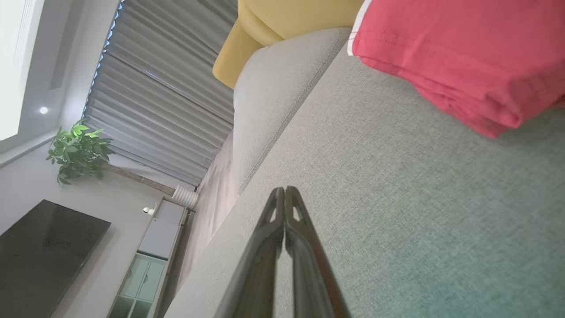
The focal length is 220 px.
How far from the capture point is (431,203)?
13.2cm

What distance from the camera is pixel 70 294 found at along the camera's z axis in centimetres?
184.4

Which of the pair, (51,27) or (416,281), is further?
(51,27)

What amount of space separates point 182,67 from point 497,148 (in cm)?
379.5

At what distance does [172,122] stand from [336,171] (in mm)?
3882

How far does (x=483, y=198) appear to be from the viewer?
0.112 meters

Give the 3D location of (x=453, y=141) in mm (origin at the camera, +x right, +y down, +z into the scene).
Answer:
(108, -23, 136)

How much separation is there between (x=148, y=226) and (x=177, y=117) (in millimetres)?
1863

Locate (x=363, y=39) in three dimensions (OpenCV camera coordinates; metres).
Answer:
(0.062, -0.105, 0.164)

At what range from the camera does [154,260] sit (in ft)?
7.168

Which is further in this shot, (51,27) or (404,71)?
(51,27)

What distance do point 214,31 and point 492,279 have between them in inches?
147.39

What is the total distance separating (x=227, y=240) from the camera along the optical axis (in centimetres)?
37.9

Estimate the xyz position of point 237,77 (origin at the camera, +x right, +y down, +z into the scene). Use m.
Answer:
(-0.539, -1.190, 2.585)

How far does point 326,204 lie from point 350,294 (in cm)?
7.8

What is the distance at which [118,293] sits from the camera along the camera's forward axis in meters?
1.794

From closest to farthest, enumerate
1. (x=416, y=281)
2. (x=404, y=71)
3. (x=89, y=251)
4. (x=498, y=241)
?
(x=498, y=241)
(x=416, y=281)
(x=404, y=71)
(x=89, y=251)

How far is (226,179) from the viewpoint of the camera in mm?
2336

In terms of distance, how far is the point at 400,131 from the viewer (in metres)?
0.172

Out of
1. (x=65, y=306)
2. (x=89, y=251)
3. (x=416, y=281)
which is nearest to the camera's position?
(x=416, y=281)

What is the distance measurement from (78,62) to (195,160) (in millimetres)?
2086

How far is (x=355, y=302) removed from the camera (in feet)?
0.473

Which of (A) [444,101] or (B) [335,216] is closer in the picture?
(A) [444,101]
